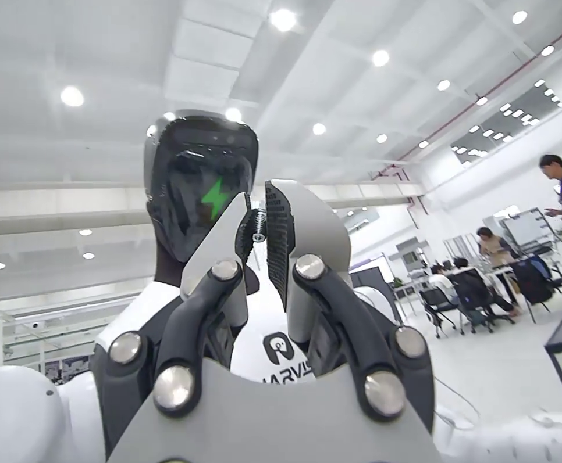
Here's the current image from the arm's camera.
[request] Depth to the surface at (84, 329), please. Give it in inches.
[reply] About 204.7 in.
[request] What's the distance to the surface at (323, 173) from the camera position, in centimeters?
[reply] About 569.1 cm.
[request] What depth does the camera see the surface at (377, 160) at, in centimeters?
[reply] About 580.0 cm.
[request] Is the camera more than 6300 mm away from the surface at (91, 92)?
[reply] No.
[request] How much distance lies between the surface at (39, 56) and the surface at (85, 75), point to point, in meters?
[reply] About 0.400 m.
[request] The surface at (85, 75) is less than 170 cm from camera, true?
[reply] No.
